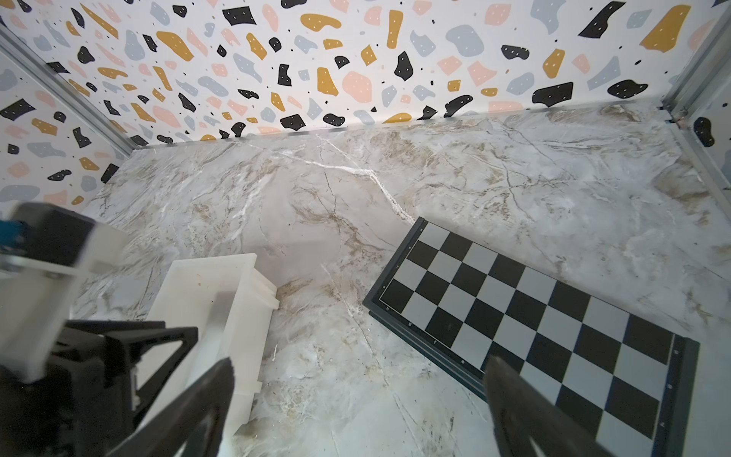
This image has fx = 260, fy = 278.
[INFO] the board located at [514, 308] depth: 0.242 m
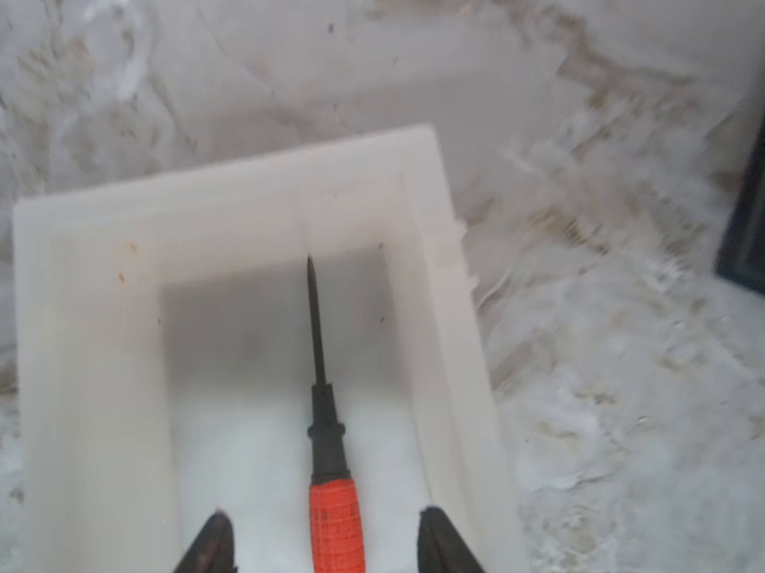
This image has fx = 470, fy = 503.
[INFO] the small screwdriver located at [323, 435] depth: 0.184 m
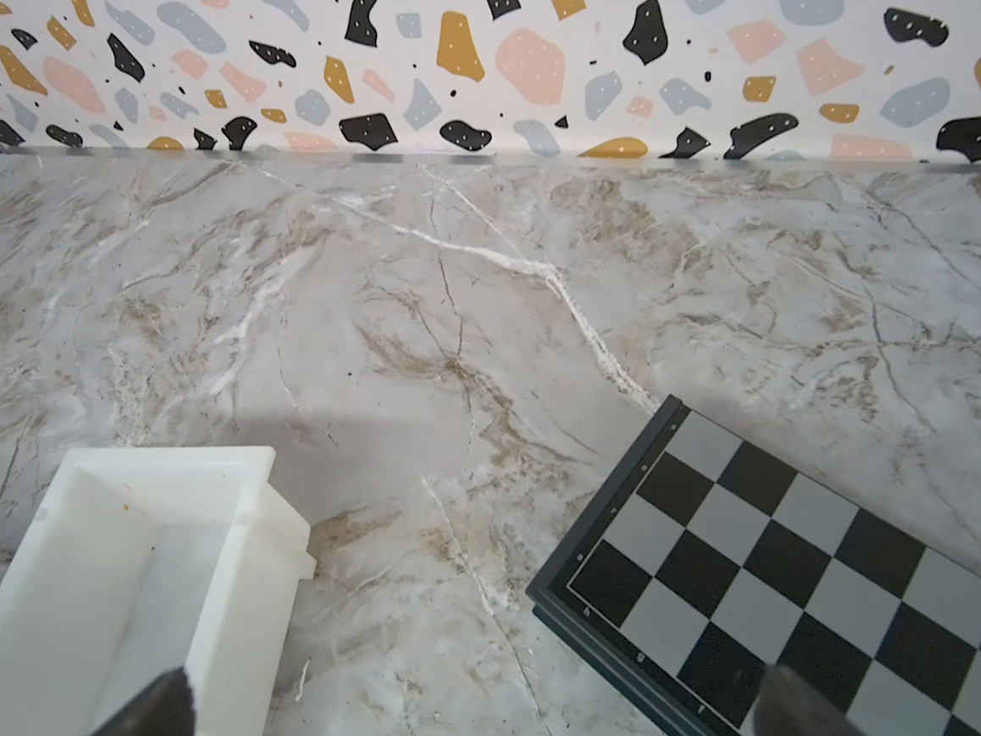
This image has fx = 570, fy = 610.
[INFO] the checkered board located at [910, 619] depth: 0.230 m
